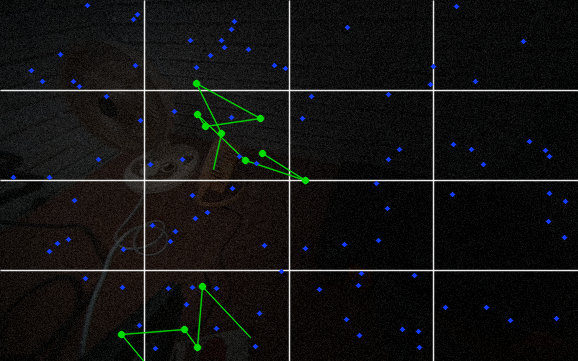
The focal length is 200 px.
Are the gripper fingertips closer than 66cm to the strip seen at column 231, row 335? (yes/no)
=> yes
